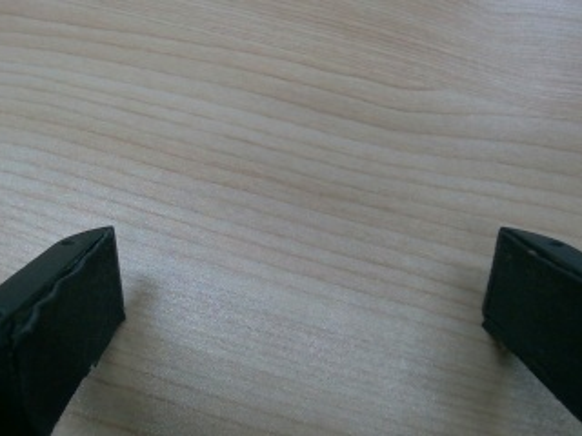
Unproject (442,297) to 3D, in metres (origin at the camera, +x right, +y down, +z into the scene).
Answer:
(0.038, 0.020, 0.103)

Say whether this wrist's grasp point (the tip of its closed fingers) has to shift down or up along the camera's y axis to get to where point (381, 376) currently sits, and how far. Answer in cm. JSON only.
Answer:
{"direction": "down", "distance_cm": 3.1}

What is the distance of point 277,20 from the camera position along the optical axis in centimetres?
14.6

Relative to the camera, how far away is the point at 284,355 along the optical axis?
0.308 ft

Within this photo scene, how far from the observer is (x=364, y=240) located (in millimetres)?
108

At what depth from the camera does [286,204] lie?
0.112 meters

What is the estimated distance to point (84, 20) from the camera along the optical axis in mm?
143

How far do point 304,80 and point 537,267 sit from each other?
9.0 centimetres

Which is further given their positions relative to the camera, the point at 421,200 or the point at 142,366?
the point at 421,200

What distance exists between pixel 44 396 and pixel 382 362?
70 mm

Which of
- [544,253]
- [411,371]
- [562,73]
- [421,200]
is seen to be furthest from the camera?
[562,73]

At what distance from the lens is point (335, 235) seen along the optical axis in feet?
0.356

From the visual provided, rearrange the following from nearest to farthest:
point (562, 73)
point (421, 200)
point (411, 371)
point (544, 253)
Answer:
point (544, 253), point (411, 371), point (421, 200), point (562, 73)

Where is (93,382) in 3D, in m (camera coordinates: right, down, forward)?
(-0.046, 0.038, 0.088)

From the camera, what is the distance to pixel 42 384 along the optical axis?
0.192 feet

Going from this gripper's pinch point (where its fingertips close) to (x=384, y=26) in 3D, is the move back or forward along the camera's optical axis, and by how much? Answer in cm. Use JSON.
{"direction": "forward", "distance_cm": 3.4}

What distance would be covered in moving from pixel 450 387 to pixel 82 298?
0.082m

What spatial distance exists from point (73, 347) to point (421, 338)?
0.076 metres

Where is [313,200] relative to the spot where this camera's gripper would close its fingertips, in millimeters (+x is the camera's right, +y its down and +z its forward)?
(4, -11, 0)

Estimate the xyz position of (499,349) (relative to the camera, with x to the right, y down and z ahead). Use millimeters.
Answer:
(50, 32, 97)

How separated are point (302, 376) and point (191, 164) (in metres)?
0.066

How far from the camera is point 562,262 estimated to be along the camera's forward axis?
0.070 metres

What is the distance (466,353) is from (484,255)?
27 millimetres

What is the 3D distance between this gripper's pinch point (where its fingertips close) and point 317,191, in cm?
1.5

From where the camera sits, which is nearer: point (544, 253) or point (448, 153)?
point (544, 253)

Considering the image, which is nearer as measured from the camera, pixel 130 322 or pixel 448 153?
pixel 130 322

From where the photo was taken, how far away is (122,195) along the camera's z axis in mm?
110
